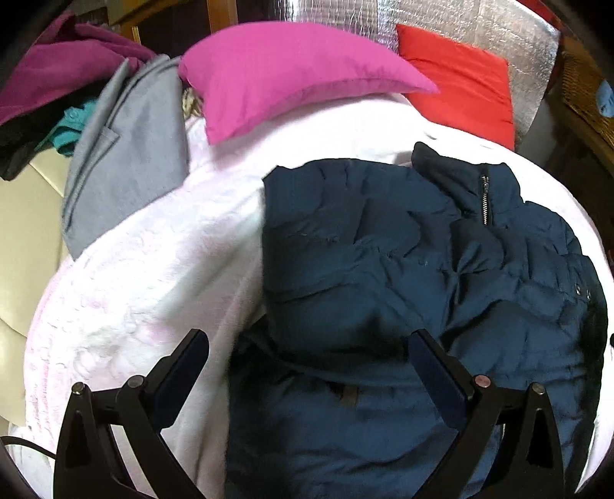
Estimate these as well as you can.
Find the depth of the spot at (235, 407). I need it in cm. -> approximately 13.9 centimeters
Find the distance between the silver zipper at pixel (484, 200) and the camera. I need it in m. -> approximately 0.221 meters
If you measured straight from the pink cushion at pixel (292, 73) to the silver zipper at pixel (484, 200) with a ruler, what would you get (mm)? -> approximately 285 millimeters
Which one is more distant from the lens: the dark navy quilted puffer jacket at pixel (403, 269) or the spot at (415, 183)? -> the spot at (415, 183)
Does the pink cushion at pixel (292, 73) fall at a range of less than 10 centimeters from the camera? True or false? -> false
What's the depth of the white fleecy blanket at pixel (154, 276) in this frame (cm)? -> approximately 21.9 centimeters
